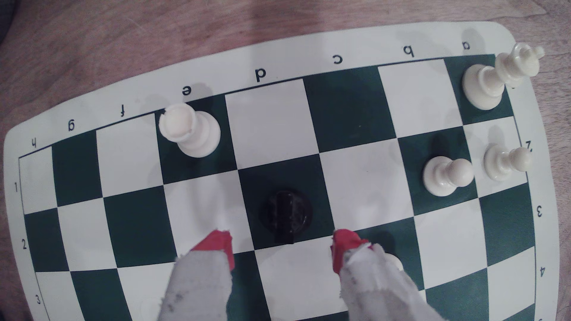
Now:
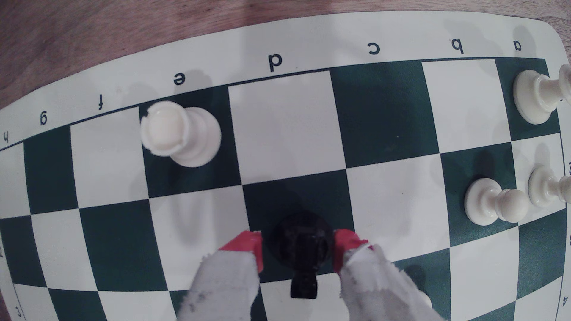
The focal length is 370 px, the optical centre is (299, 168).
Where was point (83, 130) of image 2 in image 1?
[108, 134]
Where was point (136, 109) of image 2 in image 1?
[152, 115]
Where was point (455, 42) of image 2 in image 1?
[406, 48]
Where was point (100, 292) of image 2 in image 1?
[119, 269]
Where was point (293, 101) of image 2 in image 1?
[276, 103]
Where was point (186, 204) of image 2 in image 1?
[195, 187]
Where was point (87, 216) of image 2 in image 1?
[111, 203]
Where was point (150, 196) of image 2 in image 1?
[164, 183]
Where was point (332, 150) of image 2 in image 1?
[307, 139]
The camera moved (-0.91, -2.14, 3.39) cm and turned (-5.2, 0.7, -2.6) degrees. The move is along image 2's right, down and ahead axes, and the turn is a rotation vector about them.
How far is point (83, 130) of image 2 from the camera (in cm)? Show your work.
Same point in image 1: (108, 134)
Lens distortion: too large to triangulate
Estimated depth ≈ 12.9 cm
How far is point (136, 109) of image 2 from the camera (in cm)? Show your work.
Same point in image 1: (152, 115)
Lens distortion: too large to triangulate
Estimated depth ≈ 13.0 cm
